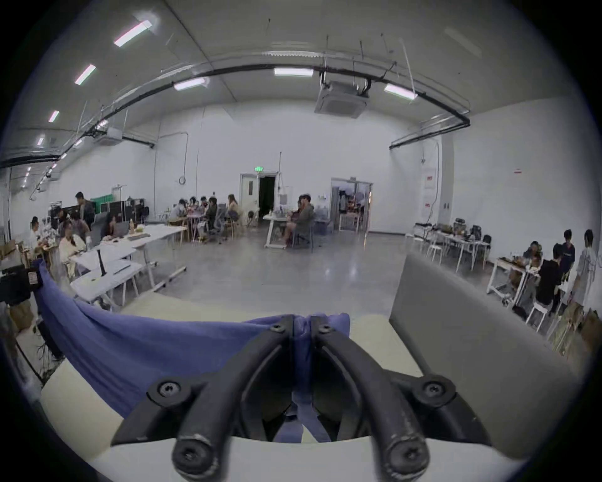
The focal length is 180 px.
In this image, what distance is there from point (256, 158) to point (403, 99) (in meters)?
5.952

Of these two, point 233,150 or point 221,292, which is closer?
point 221,292

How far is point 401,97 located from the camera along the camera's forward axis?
4225 millimetres

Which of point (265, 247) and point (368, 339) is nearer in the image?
point (368, 339)

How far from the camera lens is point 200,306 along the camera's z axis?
3.635 feet

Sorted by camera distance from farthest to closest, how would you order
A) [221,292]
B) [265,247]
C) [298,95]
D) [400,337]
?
[298,95] > [265,247] > [221,292] > [400,337]

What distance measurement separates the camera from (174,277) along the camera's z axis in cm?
230.6

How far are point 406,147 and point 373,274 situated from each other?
631.5cm

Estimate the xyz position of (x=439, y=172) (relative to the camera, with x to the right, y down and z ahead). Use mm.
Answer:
(5466, -2724, 5321)

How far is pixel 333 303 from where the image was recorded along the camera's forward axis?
2.197 metres

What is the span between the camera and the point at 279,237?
4.651 meters

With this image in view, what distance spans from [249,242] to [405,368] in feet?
14.672

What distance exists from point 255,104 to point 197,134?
269.1 centimetres

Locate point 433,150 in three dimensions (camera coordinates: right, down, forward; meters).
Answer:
(5.511, -3.741, 5.420)

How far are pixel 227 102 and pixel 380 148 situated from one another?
6224 millimetres

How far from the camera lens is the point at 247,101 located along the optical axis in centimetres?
553.9

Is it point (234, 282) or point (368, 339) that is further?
point (234, 282)

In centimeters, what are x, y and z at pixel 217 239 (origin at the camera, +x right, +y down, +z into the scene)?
(-223.2, -3.9, 445.9)

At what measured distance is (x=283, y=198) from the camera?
21.098 ft

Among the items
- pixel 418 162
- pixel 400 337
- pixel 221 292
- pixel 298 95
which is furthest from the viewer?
pixel 418 162

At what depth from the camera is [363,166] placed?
20.854 feet

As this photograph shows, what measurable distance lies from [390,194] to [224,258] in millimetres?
6578

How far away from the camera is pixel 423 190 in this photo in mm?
6385
